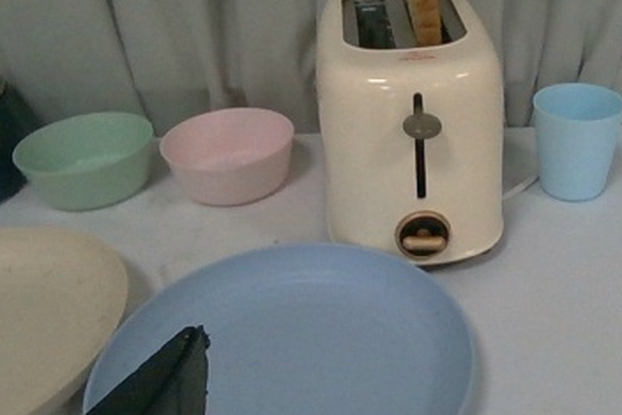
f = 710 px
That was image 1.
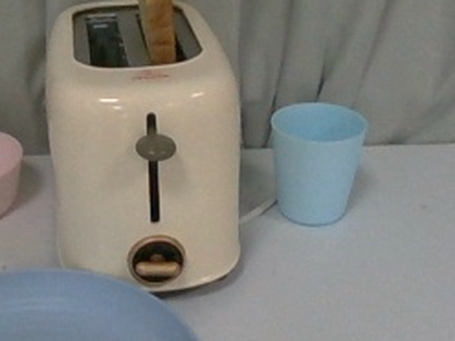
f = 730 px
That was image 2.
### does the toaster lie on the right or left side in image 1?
right

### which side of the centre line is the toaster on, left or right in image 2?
left

